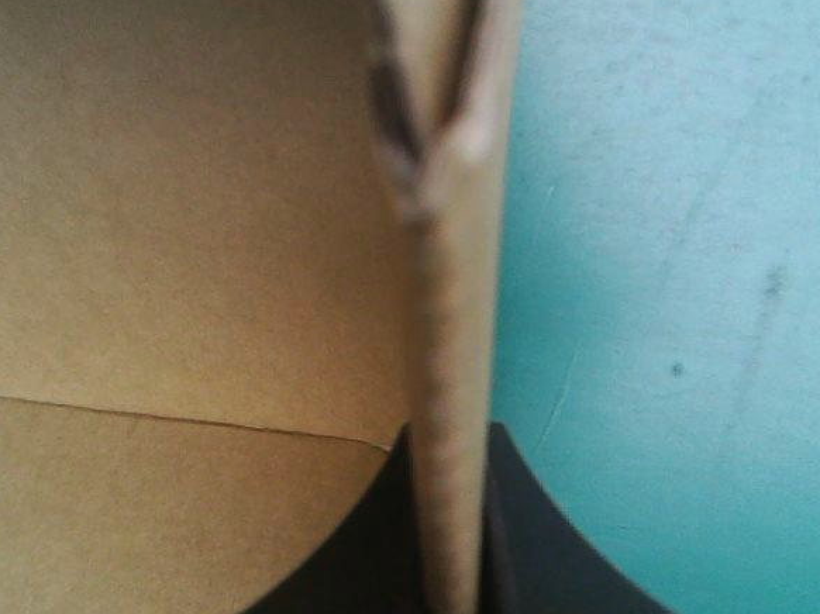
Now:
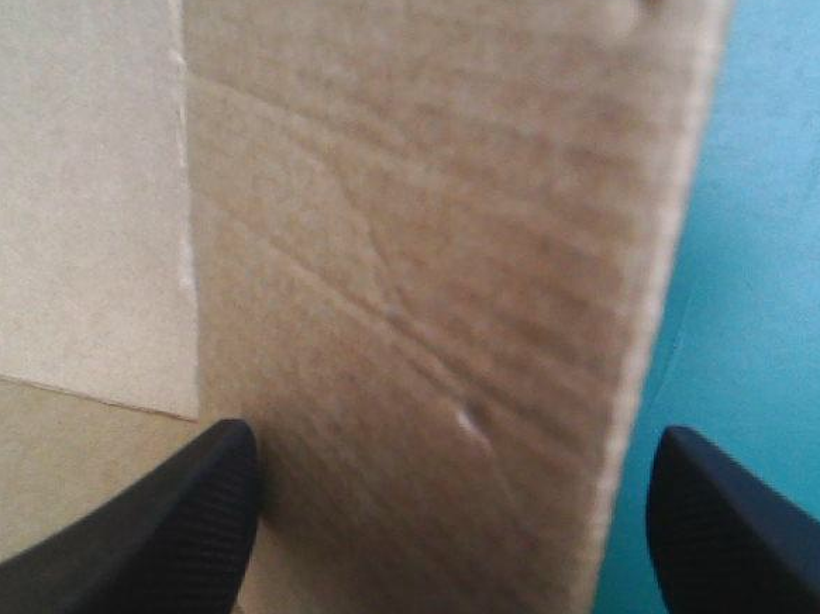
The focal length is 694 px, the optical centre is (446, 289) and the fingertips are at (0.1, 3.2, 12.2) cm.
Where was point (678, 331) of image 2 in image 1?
[564, 384]
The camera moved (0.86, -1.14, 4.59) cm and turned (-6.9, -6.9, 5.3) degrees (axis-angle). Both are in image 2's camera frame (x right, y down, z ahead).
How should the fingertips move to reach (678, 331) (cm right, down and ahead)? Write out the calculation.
Match in image 1: (564, 384)
Lens distortion: small
With the camera's turn undone = (564, 384) rotated by (6.9, 6.9, -5.3) degrees = (655, 286)
Shift in y = 286 - 331 = -45 px
Pixels from centre = 286 - 289 = -3 px
Depth = (focal length · move down - pixels from centre · move ahead) / shift = (694 · (-1.14) - (-3) · 4.59) / (-45) = (-791.16 - (-13.77)) / (-45) = -777.39 / (-45) = 17.3 cm
Right of the camera = (x - centre x) · depth / focal length = (678 - 446) · 17.3 / 694 = 5.8 cm
Down from the camera = (y - centre y) · depth / focal length = (331 - 289) · 17.3 / 694 = 1.0 cm
Offset = (right, down, depth) - fingertips = (5.8, 1.0, 17.3) - (0.1, 3.2, 12.2) = (5.7, -2.2, 5.1) cm
Between the fingers? no
